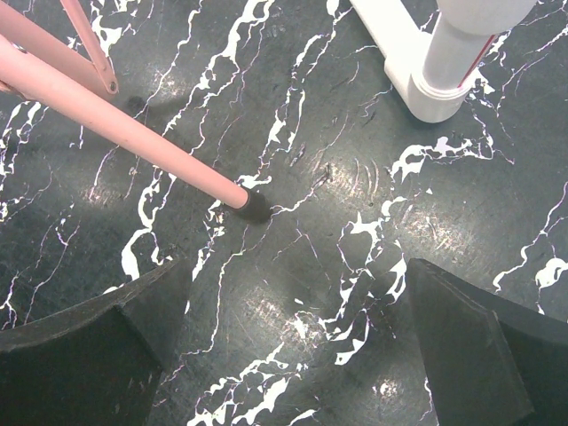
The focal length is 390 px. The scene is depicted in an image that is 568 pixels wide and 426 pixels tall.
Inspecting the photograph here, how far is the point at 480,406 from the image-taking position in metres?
0.086

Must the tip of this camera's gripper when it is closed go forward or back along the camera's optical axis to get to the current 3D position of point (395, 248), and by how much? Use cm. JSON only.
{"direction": "forward", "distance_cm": 9.2}

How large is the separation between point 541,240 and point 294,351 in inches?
6.61

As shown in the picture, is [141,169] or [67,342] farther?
[141,169]

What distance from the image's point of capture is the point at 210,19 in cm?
28.4

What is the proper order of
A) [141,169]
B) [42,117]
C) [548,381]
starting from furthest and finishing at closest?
1. [42,117]
2. [141,169]
3. [548,381]

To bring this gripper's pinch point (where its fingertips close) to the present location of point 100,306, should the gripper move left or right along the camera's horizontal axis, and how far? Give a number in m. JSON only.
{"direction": "left", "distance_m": 0.051}

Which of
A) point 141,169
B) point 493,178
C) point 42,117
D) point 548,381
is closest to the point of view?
point 548,381

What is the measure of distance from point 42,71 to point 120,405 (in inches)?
4.40

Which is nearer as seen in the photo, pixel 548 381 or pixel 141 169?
pixel 548 381

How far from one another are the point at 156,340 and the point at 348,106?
0.196m

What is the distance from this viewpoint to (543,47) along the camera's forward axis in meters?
0.234

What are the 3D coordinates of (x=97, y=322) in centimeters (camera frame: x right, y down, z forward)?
(-4.1, 2.4, 8.5)

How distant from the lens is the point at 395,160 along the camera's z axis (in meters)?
0.246

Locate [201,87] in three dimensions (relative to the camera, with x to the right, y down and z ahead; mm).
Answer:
(-59, -90, 280)

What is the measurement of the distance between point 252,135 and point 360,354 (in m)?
0.162

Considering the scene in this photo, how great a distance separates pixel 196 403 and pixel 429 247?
0.607 feet

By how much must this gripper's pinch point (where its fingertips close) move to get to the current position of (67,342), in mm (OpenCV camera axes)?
(-46, 4, -75)

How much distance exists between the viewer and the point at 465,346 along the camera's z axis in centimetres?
9.4

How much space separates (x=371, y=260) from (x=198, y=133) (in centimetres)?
14.9

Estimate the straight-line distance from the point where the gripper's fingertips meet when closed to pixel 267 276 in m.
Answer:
0.111

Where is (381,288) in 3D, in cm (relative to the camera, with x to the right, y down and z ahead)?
(6.2, 4.8, 24.0)

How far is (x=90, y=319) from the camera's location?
0.087 metres

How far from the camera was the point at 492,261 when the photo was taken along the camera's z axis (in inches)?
8.97

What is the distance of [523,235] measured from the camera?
0.225m

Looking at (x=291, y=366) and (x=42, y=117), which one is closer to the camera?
(x=291, y=366)

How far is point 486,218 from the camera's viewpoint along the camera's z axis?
23.1cm
